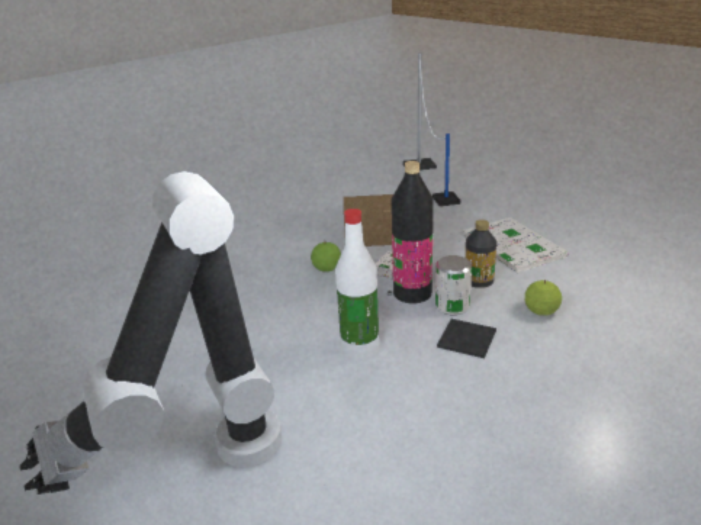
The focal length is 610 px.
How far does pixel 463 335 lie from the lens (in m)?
1.22

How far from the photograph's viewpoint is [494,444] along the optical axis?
0.98 metres

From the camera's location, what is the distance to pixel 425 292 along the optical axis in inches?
52.61

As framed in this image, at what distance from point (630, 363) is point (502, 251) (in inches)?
17.58

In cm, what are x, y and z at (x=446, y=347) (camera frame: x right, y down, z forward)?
(18.8, 16.6, 119.3)

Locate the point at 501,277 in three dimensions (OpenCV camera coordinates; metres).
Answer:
(0.353, 0.035, 1.414)

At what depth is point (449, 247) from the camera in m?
1.55

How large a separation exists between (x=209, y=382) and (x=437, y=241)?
0.81 metres

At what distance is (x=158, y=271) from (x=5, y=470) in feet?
1.68

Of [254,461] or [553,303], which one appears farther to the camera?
[553,303]

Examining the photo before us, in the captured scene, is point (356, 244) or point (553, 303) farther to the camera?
point (553, 303)

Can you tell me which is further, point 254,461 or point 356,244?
point 356,244

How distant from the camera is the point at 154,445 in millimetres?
1021

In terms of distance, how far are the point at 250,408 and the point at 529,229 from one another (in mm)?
956

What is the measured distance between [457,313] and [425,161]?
34.78 inches

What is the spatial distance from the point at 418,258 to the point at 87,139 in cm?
178.2

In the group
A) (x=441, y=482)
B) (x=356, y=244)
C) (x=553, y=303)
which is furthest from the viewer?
(x=553, y=303)

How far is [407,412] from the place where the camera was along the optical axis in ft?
3.46

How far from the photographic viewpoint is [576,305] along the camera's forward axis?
130.2 cm

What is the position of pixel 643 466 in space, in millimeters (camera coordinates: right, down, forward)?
(448, 311, 927)

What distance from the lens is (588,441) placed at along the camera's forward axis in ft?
3.20

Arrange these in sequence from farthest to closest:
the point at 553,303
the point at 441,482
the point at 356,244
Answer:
1. the point at 553,303
2. the point at 356,244
3. the point at 441,482

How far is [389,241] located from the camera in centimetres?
157.4
